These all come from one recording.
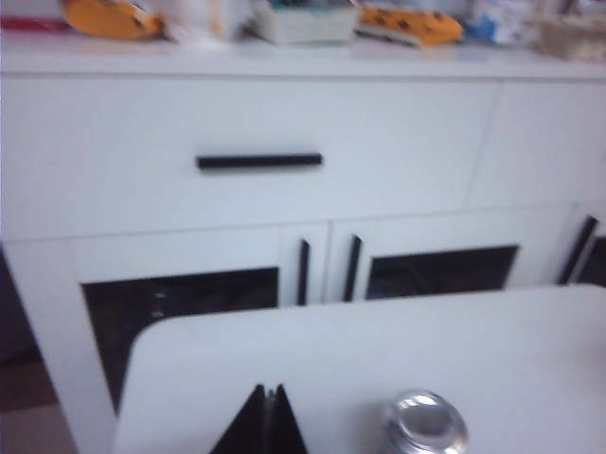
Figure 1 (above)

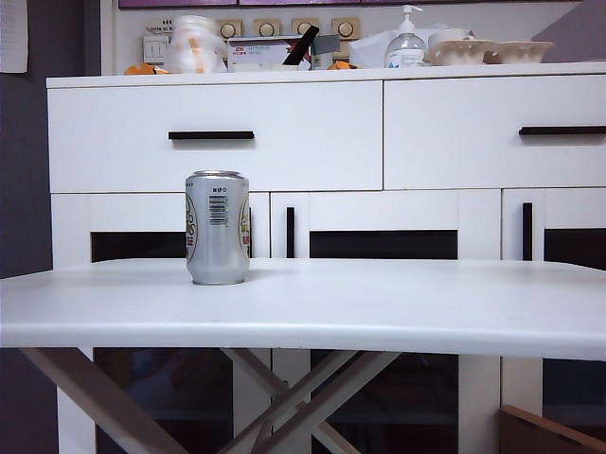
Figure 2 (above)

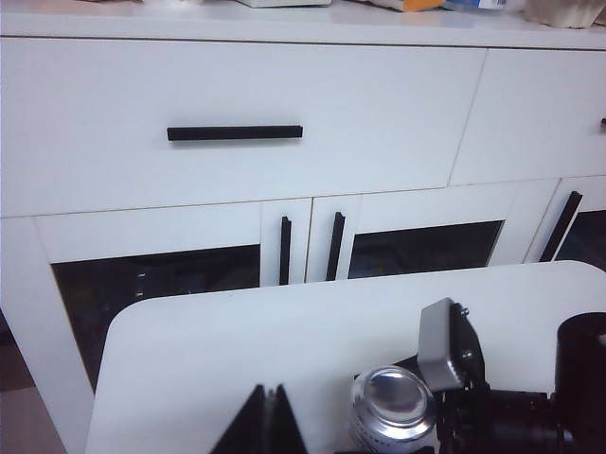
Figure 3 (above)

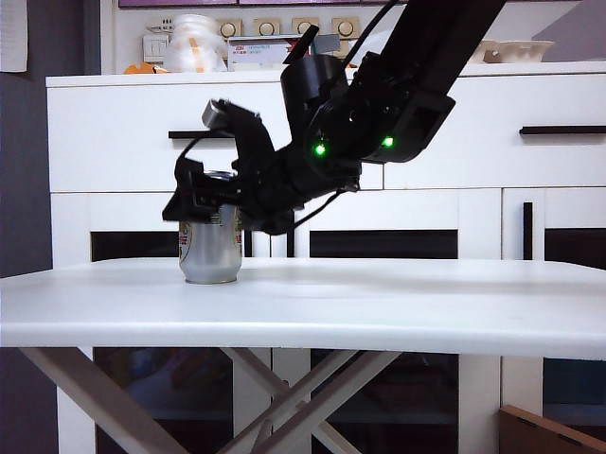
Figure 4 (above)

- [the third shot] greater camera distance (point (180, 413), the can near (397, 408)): point (180, 413)
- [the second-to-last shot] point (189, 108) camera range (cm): 46
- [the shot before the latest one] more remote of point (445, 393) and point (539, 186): point (539, 186)
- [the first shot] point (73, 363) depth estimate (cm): 62
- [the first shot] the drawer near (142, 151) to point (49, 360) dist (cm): 35
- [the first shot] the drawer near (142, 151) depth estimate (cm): 48
